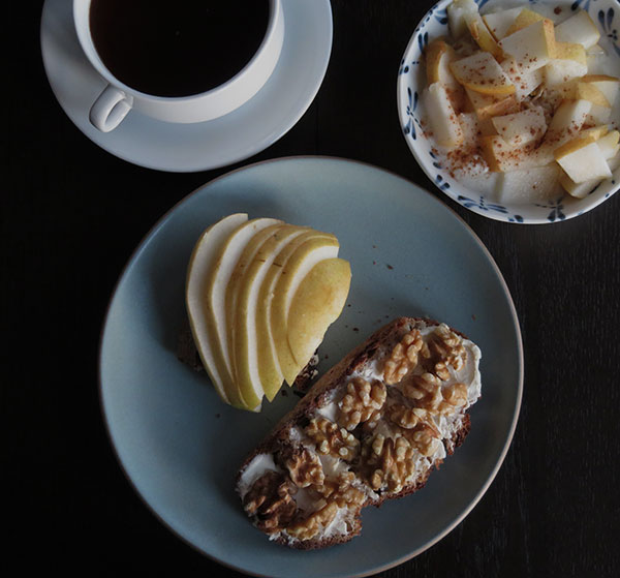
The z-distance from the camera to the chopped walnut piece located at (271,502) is 46.3 centimetres.
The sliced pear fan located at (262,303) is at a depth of 45.5 centimetres.
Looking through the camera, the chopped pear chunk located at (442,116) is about 47.3 centimetres away.
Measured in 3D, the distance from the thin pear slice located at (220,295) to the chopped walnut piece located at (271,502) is 10.8 centimetres.
